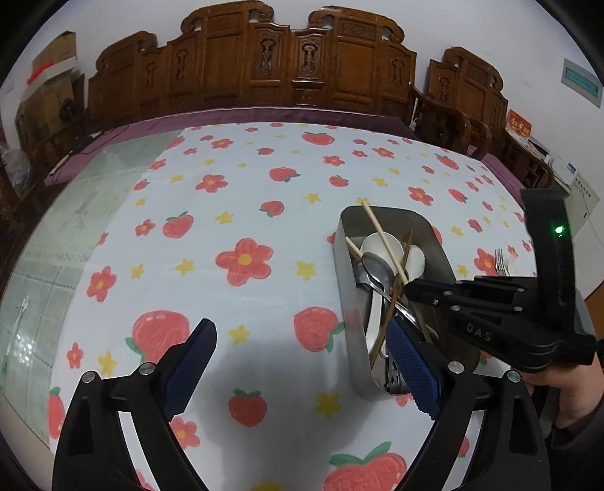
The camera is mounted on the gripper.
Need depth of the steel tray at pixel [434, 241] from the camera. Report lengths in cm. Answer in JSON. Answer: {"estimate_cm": 25.3}
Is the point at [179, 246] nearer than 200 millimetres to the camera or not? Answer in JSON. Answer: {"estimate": false}
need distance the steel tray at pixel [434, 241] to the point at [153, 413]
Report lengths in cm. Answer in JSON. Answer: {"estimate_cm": 30.0}
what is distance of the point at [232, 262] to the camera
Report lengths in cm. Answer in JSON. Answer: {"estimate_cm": 27.1}
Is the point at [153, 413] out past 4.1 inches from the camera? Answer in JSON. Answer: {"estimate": false}
